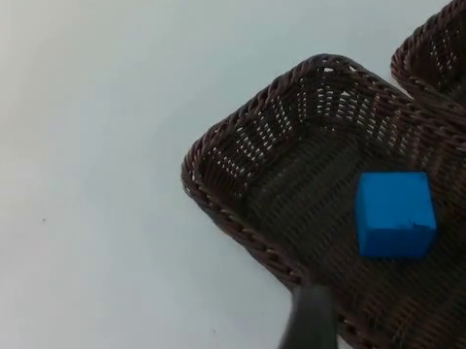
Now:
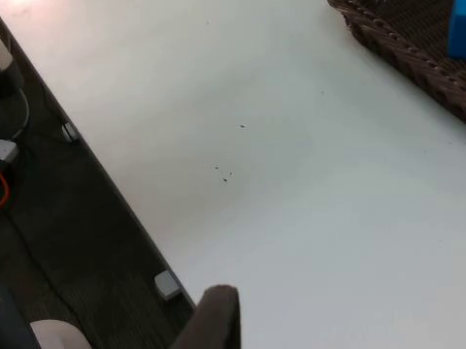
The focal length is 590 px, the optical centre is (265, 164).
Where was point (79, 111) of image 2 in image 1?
out of view
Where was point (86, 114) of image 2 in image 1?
out of view
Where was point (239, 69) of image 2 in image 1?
[94, 299]
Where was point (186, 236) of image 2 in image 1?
out of view
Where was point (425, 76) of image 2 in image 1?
[343, 331]
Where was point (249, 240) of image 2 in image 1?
out of view
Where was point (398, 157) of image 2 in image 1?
out of view
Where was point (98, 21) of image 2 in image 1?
out of view
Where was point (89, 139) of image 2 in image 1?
out of view
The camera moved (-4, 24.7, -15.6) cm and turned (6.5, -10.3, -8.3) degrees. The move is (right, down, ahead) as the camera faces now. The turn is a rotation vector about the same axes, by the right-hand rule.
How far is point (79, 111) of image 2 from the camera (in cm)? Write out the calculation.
Same point in image 1: out of view, so can't triangulate
Depth by eye ≈ 60.4 cm
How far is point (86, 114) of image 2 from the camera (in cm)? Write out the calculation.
Same point in image 1: out of view, so can't triangulate
Depth by eye ≈ 59.9 cm
